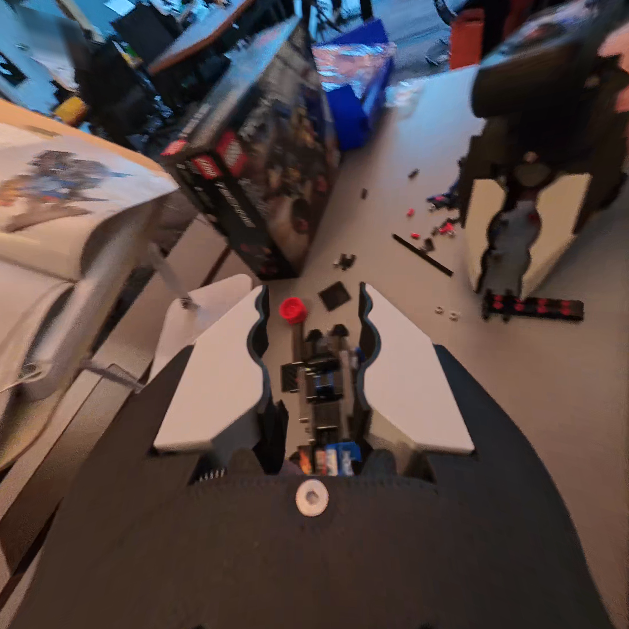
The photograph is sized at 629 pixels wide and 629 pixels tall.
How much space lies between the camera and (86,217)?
0.691ft

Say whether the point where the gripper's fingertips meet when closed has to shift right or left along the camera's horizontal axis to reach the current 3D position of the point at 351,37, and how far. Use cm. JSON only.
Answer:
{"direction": "right", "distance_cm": 6.7}

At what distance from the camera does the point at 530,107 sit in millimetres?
129

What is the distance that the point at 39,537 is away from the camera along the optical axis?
1.102 feet

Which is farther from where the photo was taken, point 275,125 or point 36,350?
point 275,125

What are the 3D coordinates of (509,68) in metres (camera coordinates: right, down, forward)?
(0.091, -0.114, 0.123)

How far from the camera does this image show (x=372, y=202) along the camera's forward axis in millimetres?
392

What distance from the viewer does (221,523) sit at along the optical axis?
46mm

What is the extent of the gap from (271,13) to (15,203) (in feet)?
10.45

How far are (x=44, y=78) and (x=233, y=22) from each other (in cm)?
467.5

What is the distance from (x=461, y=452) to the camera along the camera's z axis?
6.1 centimetres

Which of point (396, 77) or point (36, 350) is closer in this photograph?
point (36, 350)

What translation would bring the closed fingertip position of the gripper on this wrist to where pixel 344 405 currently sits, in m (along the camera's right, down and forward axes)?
(0.023, 0.086, 0.055)

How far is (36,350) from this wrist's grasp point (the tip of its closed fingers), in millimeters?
203

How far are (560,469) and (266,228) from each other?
0.33 m

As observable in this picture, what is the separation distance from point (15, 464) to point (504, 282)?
2.418ft

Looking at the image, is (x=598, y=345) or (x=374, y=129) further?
(x=374, y=129)

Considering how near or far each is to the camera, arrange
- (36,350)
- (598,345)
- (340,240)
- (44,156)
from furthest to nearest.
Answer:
1. (340,240)
2. (44,156)
3. (598,345)
4. (36,350)

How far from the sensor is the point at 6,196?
8.04 inches

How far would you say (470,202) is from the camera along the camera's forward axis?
22.8 cm

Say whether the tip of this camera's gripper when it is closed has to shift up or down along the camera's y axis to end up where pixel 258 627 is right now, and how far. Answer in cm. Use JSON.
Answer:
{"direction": "down", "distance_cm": 5.8}

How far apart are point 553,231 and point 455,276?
0.10 m

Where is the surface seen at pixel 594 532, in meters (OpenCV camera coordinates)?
(0.178, 0.139, 0.168)

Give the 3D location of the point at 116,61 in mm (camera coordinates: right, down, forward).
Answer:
(-2020, -2586, 2697)

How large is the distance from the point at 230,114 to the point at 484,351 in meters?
0.32

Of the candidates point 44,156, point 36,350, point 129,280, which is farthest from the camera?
point 129,280

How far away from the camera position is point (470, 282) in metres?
0.28
